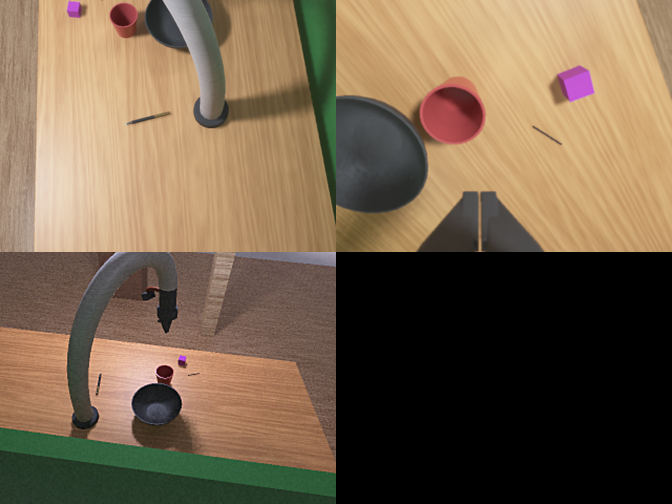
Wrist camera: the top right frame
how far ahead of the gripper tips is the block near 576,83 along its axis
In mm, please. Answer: 200 millimeters
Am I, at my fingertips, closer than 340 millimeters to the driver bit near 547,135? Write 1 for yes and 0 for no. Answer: 1
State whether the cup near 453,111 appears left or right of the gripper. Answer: Left
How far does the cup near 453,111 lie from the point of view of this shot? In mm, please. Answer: 342 millimeters
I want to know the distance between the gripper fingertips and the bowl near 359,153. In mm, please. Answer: 321 millimeters
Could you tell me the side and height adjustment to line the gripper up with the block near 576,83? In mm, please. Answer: Right: 120 millimeters and up: 9 millimeters
